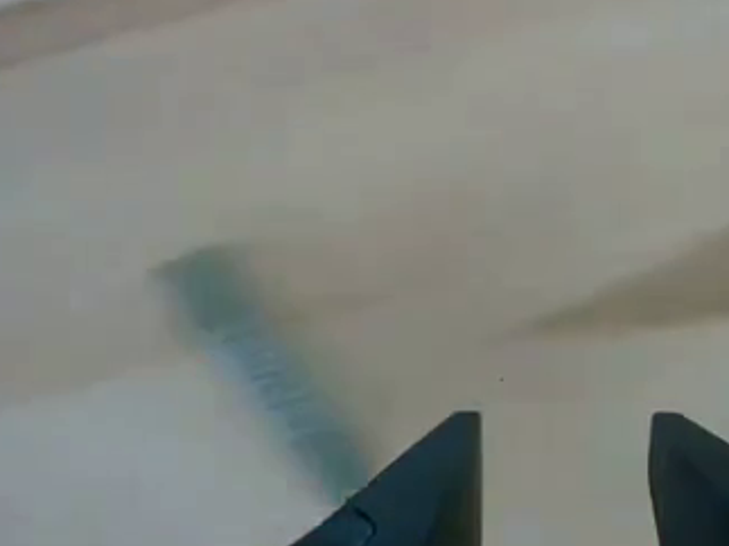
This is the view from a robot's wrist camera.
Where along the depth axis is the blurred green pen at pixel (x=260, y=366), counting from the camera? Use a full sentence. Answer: By my estimate, the blurred green pen at pixel (x=260, y=366) is 7.3 inches from the camera.
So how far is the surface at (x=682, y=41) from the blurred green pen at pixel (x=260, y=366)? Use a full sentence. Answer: The surface at (x=682, y=41) and the blurred green pen at pixel (x=260, y=366) are 5.2 inches apart.
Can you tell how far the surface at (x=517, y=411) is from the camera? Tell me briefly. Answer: The surface at (x=517, y=411) is at a depth of 7.1 inches.
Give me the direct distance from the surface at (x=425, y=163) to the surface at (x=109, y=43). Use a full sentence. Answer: From the surface at (x=425, y=163) to the surface at (x=109, y=43) it is 3.0 inches.
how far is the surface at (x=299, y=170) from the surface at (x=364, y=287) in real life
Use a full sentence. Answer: The direct distance between the surface at (x=364, y=287) and the surface at (x=299, y=170) works out to 1.2 inches.
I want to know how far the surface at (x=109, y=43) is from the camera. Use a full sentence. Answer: The surface at (x=109, y=43) has a depth from the camera of 7.2 inches.
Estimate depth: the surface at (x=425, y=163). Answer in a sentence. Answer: The camera's distance to the surface at (x=425, y=163) comes out to 7.1 inches.
